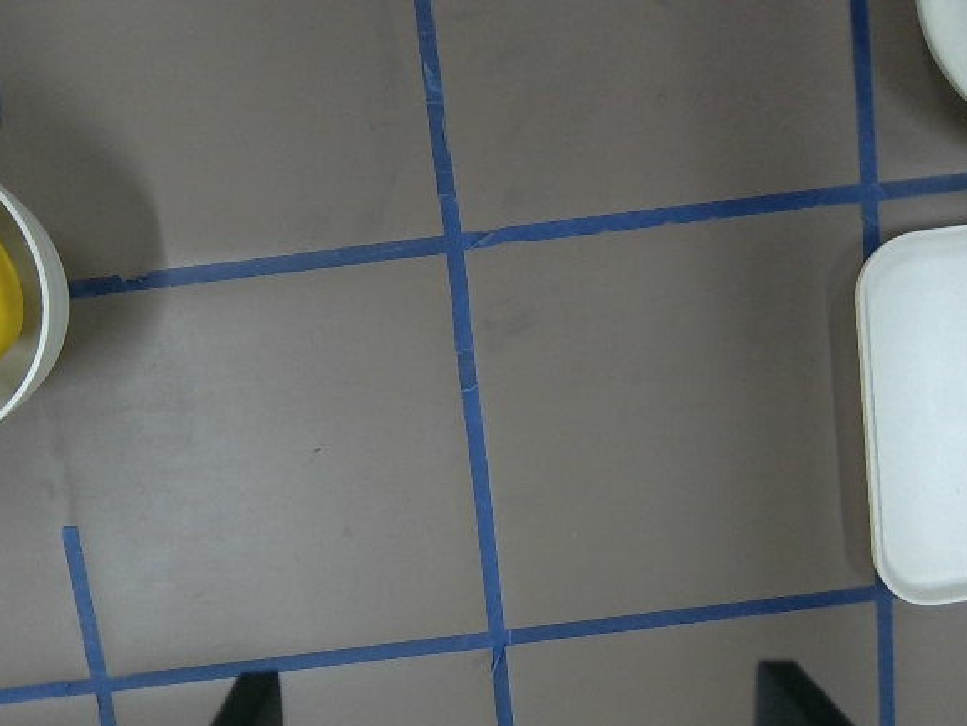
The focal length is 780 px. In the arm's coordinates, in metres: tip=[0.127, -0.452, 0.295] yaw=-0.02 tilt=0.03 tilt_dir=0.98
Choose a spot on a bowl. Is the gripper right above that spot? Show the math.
Bowl: at (42, 354)
Spot straight below the gripper: (472, 462)
Gap right in the image ≈ -0.211 m
Gap up in the image ≈ 0.069 m
Image right, in the arm's axes = (cos(yaw), sin(yaw)) = (cos(-0.02), sin(-0.02)) = (1.000, -0.020)
Image up, in the arm's axes = (-sin(yaw), cos(yaw)) = (0.020, 1.000)
Move = gap right * image right + gap up * image up = -0.211 * (1.000, -0.020) + 0.069 * (0.020, 1.000) = (-0.210, 0.073) m
Goal = tip + move = (0.127, -0.452) + (-0.210, 0.073) = (-0.083, -0.379) m
Length of the move = sqrt((-0.210)^2 + 0.073^2) = 0.222 m
Lined up (within 0.02 m)? 0.222 >= 0.02, so no
